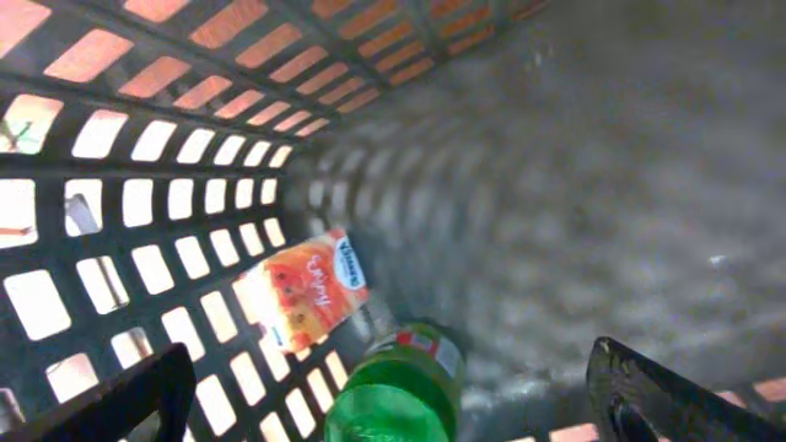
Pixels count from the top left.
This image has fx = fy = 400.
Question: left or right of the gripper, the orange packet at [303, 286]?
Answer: left

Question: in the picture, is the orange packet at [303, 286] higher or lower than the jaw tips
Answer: higher

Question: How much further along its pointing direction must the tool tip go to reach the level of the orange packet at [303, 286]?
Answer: about 11 centimeters

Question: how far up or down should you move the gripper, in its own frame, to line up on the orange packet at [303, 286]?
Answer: down: 6 centimeters

